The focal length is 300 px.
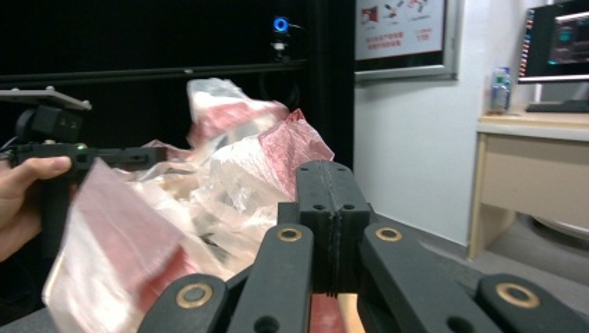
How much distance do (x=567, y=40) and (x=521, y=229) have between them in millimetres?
1012

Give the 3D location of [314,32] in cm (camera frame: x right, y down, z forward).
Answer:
(10.6, -67.1, 150.8)

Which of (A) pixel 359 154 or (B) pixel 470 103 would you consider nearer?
(B) pixel 470 103

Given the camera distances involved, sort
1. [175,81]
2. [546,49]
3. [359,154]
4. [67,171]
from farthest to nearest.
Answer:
[359,154], [546,49], [175,81], [67,171]

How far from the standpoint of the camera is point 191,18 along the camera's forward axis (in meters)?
1.25

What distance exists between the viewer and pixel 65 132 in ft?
1.06

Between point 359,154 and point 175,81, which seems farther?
point 359,154

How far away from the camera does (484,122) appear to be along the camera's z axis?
4.335 ft

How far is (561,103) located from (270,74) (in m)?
1.41

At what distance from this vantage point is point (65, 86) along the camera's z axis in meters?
1.04

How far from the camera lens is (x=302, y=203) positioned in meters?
0.08

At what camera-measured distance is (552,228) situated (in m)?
1.61

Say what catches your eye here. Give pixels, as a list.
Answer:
- bag (242, 160)

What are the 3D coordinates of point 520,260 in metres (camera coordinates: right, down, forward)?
(1.127, 0.468, 1.488)

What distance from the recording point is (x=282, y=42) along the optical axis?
4.984ft

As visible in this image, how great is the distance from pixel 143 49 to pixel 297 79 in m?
0.78

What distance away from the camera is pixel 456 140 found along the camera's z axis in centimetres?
143.3

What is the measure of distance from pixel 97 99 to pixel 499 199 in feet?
5.70
